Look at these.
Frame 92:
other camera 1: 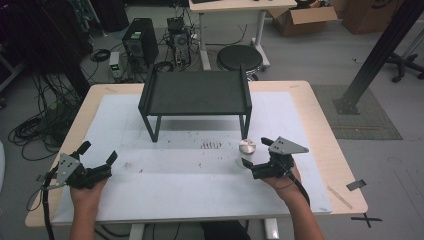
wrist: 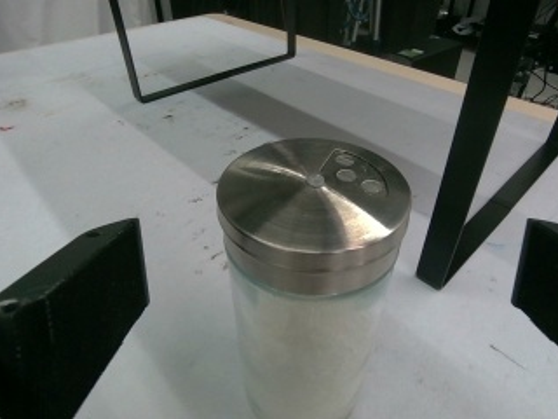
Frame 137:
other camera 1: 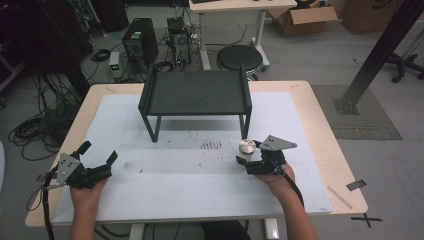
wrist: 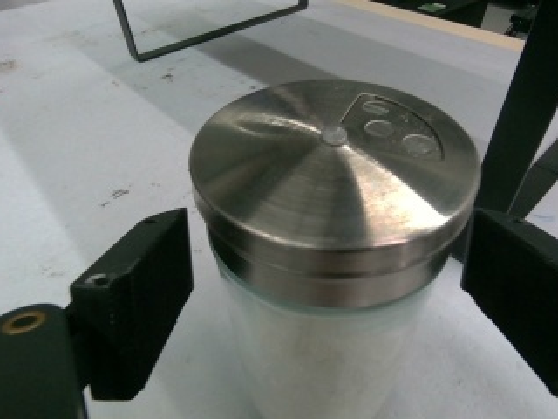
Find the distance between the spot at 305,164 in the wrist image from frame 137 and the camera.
6.1cm

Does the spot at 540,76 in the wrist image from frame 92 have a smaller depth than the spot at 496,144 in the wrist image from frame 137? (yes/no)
no

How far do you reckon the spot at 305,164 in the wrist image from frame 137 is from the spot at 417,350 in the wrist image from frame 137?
11.1cm

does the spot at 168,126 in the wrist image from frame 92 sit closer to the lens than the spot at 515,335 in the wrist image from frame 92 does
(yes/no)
no

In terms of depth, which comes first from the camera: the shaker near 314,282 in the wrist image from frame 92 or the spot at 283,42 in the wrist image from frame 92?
the shaker near 314,282 in the wrist image from frame 92

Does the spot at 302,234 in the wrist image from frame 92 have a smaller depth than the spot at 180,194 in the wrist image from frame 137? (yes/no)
yes

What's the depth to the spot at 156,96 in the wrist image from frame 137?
29.1cm

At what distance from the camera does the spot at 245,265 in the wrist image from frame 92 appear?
8.9cm

